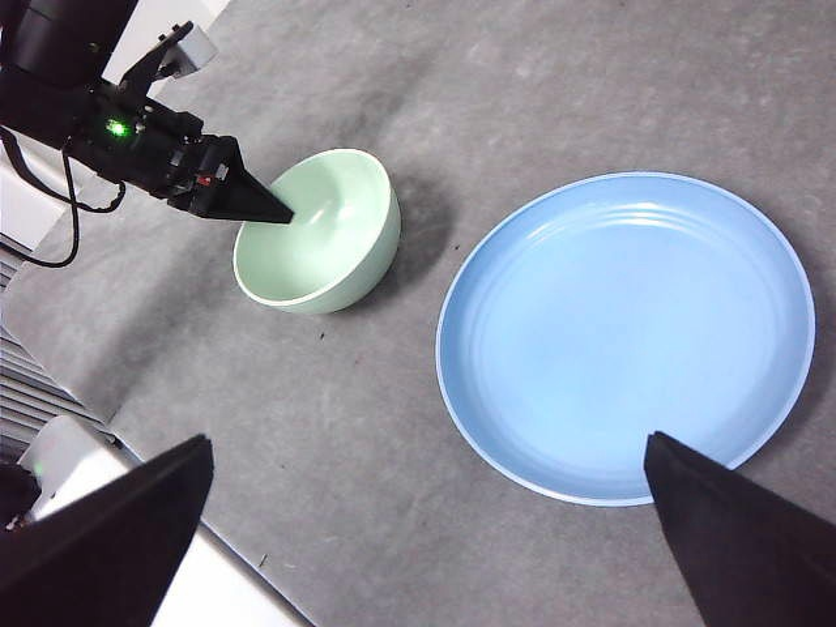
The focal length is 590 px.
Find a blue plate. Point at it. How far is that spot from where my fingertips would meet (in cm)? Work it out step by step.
Where the fingertips would meet: pixel (433, 453), depth ≈ 12.3 cm
Blue plate: pixel (636, 303), depth ≈ 34.4 cm
Forward = object depth − fingertip depth = 34.4 − 12.3 = 22.1 cm
Right of the fingertips ≈ 12.0 cm
Down from the fingertips ≈ -3.4 cm
Total distance = √(forward² + right² + down²) = √(22.1² + 12.0² + (-3.4)²) = 25.4 cm
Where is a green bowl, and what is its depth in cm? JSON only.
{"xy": [315, 264], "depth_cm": 46.8}
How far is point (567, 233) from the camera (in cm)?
37.9
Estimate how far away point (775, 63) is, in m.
0.38
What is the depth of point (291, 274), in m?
0.46
